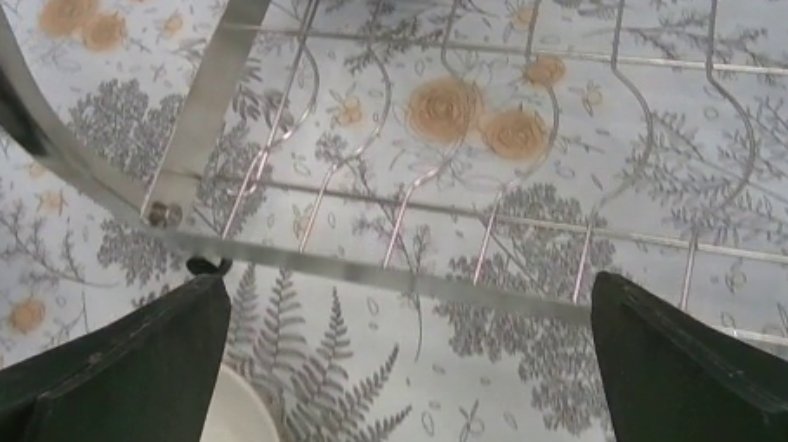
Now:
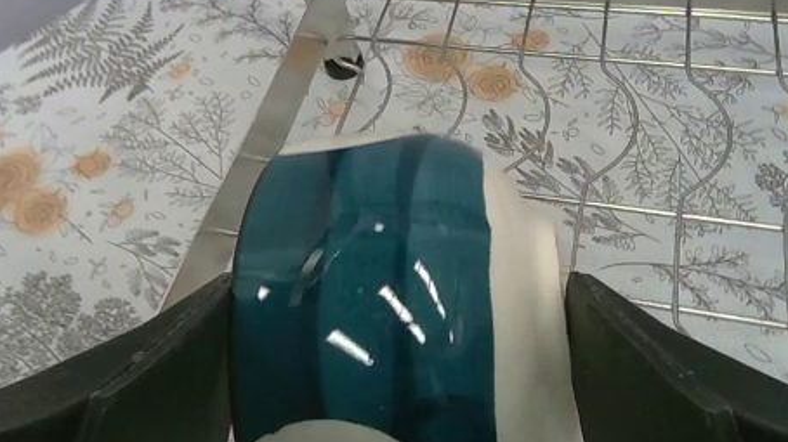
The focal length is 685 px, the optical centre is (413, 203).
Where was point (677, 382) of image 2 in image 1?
on the gripper
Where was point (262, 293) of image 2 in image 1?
moved
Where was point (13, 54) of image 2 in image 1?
out of view
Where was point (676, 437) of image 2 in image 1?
on the gripper
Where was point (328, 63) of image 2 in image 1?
out of view
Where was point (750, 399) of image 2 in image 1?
on the gripper
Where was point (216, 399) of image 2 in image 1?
on the gripper
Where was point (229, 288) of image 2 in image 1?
on the gripper
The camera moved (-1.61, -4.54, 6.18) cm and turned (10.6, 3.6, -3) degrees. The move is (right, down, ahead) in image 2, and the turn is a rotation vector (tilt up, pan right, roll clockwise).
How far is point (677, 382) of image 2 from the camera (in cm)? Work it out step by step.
Same point in image 1: it moves with the camera, so can't triangulate
Estimated depth ≈ 8.8 cm
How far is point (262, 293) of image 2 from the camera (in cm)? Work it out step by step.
Same point in image 1: it moved, so can't triangulate
Estimated depth ≈ 13.0 cm
